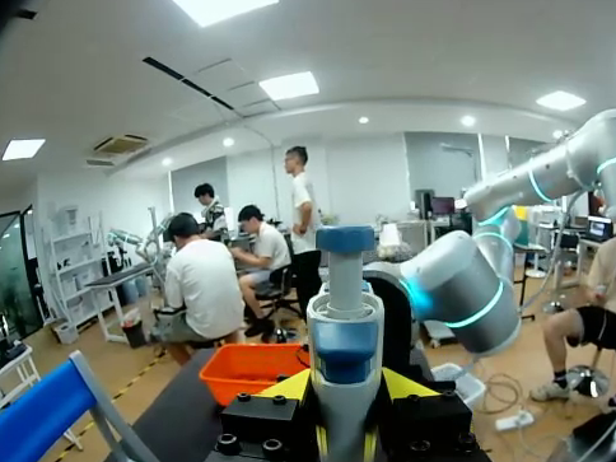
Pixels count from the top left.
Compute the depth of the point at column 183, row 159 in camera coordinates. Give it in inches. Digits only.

203.3

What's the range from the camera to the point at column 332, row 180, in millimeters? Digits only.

5234

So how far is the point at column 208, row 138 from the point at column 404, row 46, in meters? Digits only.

3.267

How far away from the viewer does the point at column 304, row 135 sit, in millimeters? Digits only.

4999

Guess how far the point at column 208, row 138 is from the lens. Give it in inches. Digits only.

161.6

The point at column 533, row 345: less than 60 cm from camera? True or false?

false

